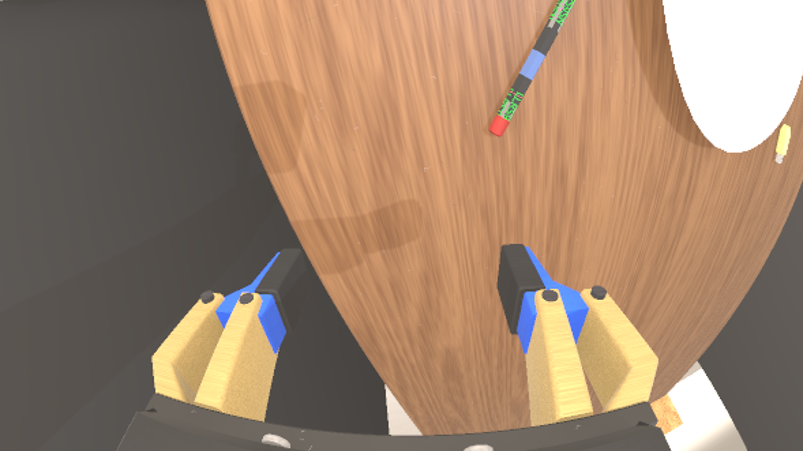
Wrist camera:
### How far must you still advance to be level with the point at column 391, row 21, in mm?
approx. 64 millimetres

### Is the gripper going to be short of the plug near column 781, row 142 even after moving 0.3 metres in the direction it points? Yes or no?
no

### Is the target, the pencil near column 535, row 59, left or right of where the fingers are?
right

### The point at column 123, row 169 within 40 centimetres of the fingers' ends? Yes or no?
yes

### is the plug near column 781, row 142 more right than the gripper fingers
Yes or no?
yes

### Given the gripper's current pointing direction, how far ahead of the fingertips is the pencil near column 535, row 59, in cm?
approx. 6.8 centimetres

